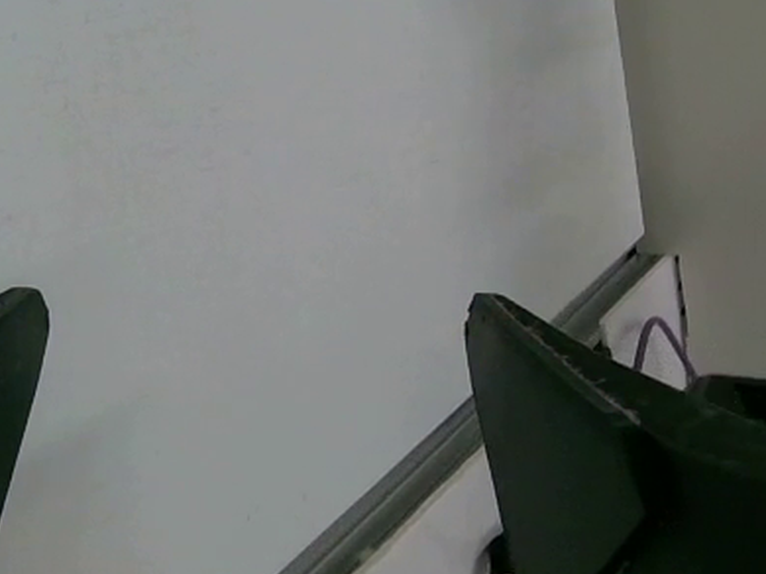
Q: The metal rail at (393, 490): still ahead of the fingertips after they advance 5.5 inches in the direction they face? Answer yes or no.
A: no
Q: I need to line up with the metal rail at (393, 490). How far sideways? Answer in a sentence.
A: The side offset from the fingertips to the metal rail at (393, 490) works out to 70 millimeters to the right.
